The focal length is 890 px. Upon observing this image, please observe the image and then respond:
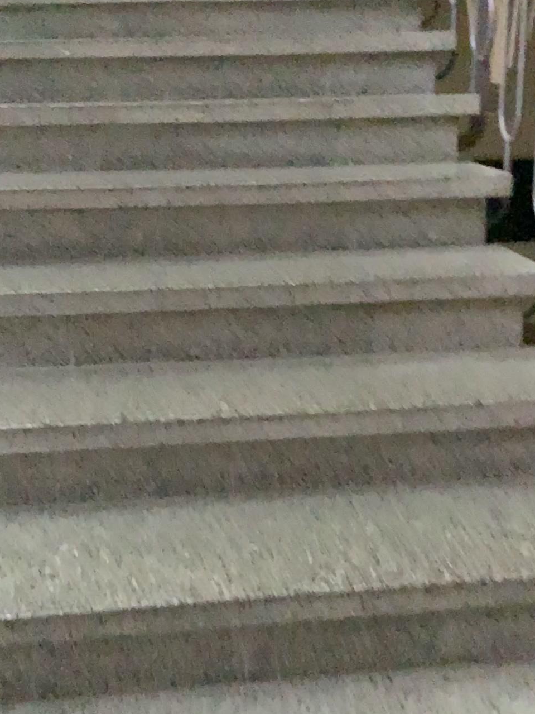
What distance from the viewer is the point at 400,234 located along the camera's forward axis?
6.61 feet

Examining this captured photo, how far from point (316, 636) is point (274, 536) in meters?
0.19

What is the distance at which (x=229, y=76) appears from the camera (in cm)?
246

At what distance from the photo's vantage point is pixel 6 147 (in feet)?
7.36

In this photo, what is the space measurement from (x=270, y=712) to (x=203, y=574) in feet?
0.70

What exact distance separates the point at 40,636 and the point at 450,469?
735 mm

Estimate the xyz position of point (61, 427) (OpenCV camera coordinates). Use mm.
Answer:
(-338, 116, 1461)

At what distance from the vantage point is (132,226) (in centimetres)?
199

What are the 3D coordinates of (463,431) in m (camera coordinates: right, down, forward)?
(0.34, 0.13, 1.54)

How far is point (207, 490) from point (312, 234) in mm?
710

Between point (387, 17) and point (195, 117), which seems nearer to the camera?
point (195, 117)

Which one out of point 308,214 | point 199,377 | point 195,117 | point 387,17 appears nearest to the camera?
point 199,377

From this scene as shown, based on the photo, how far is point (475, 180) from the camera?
2.02 meters

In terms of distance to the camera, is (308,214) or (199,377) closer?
(199,377)

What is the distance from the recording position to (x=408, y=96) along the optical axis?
2293 mm

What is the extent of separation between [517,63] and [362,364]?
2.45 feet

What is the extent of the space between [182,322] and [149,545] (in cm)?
51

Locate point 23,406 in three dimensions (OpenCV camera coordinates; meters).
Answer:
(-0.42, 0.09, 1.55)

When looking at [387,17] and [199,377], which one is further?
[387,17]

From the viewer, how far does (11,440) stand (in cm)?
145

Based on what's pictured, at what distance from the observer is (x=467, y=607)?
1.29 m

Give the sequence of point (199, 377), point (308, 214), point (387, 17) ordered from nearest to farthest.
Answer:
point (199, 377) < point (308, 214) < point (387, 17)

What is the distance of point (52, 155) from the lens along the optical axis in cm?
223
